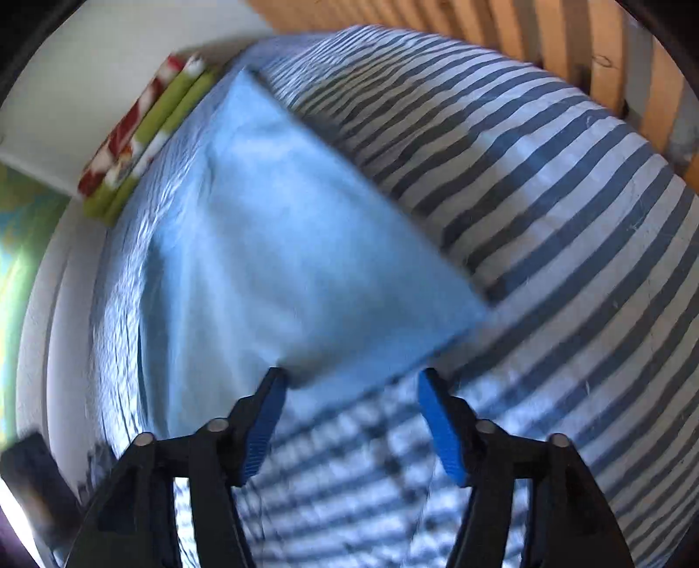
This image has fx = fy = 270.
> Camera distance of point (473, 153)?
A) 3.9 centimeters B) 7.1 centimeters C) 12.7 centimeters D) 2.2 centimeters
C
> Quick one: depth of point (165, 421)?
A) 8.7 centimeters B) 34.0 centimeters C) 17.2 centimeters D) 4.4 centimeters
C
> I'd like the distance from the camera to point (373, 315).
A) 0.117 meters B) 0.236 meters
A
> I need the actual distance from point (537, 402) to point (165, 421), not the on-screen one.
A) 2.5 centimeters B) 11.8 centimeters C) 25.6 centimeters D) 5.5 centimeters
C
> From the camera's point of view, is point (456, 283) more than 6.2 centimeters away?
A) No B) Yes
B
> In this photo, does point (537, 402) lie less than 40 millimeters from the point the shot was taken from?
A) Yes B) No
B
